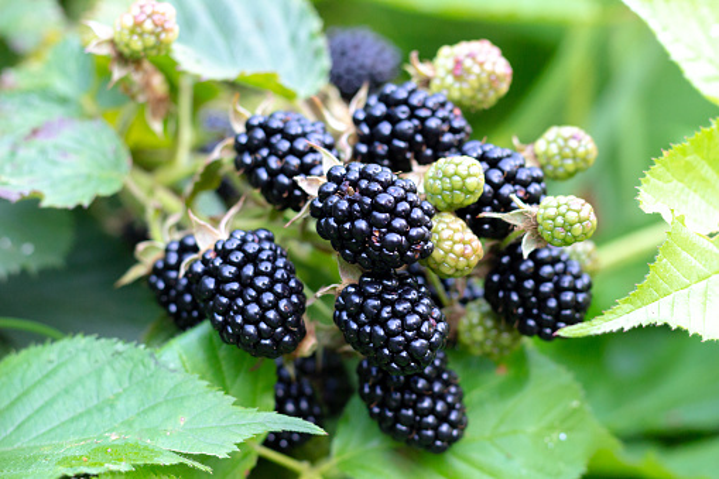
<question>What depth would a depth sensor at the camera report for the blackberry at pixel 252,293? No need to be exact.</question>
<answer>In this image, the depth of the blackberry at pixel 252,293 is roughly 197 mm.</answer>
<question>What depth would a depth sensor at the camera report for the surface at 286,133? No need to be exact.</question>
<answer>In this image, the depth of the surface at 286,133 is roughly 213 mm.</answer>
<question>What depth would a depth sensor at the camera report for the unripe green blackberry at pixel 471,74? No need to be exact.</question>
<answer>In this image, the depth of the unripe green blackberry at pixel 471,74 is roughly 228 mm.</answer>
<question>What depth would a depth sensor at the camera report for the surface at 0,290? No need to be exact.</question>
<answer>In this image, the depth of the surface at 0,290 is roughly 273 mm.</answer>
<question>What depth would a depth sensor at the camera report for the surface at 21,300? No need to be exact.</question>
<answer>In this image, the depth of the surface at 21,300 is roughly 275 mm.</answer>
